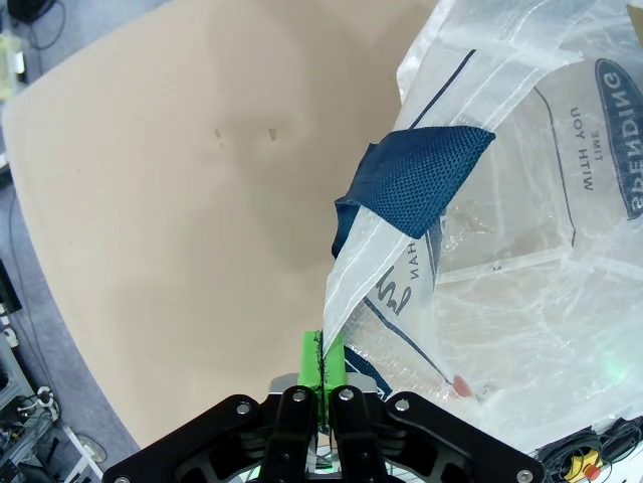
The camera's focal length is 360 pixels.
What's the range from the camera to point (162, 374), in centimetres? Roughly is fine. 44
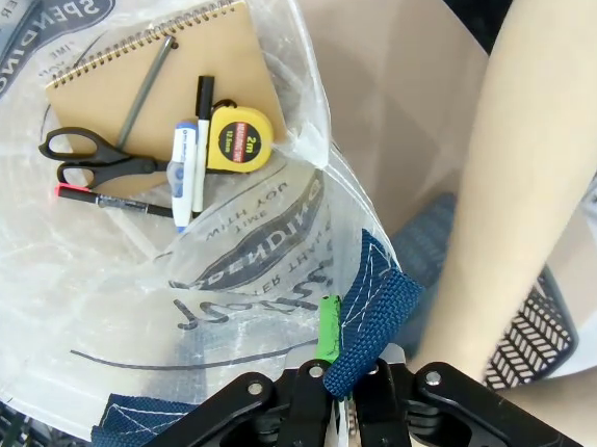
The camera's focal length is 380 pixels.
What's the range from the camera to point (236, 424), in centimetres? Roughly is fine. 9
